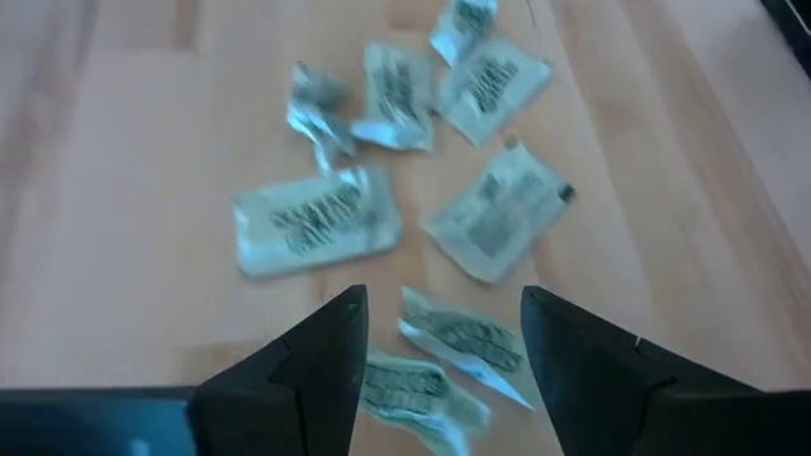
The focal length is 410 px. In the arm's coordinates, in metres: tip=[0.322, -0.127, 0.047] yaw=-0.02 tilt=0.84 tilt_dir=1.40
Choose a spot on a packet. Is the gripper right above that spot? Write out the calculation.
Packet: pixel (491, 84)
Going straight down, the gripper lands at: (421, 335)
Error right in the picture ≈ 0.034 m
Error up in the picture ≈ 0.115 m
Picture right, in the arm's axes = (cos(yaw), sin(yaw)) = (cos(-0.02), sin(-0.02)) = (1.000, -0.020)
Picture up, in the arm's axes = (-sin(yaw), cos(yaw)) = (0.020, 1.000)
Move = error right × picture right + error up × picture up = 0.034 × (1.000, -0.020) + 0.115 × (0.020, 1.000) = (0.036, 0.114) m
Target = tip + move = (0.322, -0.127) + (0.036, 0.114) = (0.358, -0.013) m
Distance to move = √(0.036² + 0.114²) = 0.120 m
Lined up (within 0.02 m)? 0.120 ≥ 0.02, so no
